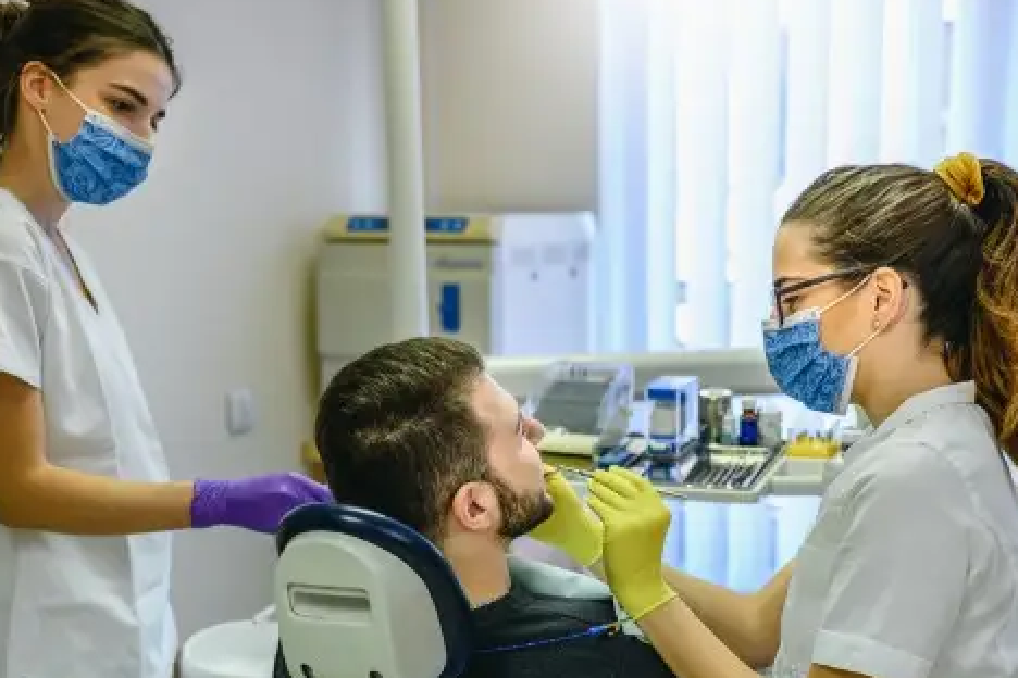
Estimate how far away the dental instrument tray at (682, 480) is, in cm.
214.8
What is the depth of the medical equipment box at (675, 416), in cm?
222.7
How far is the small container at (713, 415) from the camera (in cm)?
232.2
